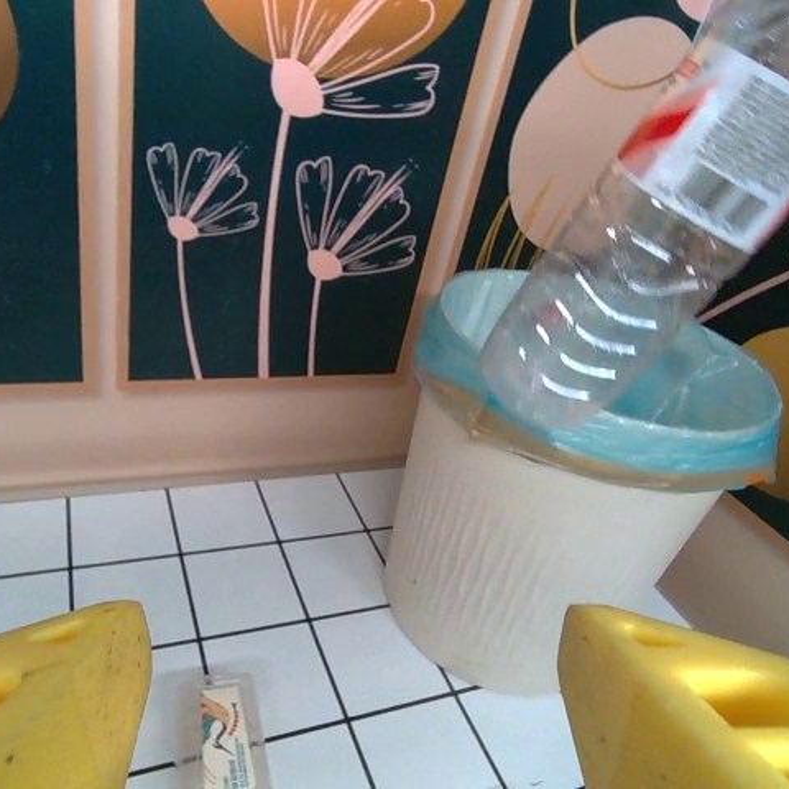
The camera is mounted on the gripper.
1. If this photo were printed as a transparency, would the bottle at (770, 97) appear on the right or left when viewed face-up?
right
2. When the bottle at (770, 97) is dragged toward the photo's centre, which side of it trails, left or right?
right
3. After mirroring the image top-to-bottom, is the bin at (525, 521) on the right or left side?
right
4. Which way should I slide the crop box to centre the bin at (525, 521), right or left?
right
